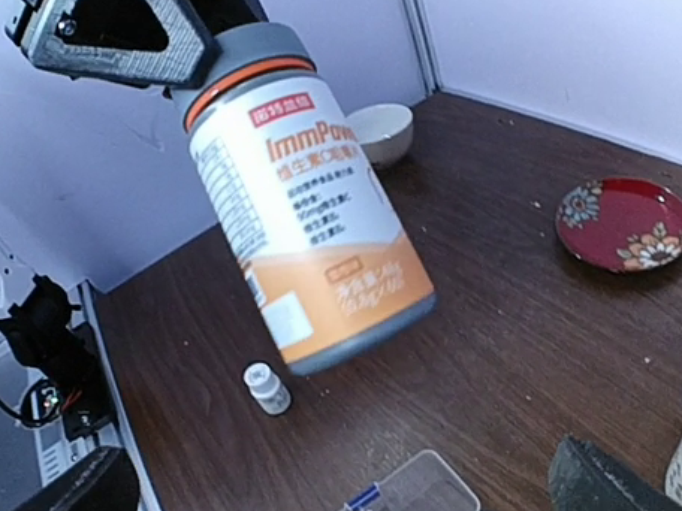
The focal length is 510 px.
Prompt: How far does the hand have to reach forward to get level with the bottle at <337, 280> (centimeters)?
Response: 6cm along the approach axis.

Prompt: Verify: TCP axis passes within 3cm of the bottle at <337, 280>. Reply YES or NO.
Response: YES.

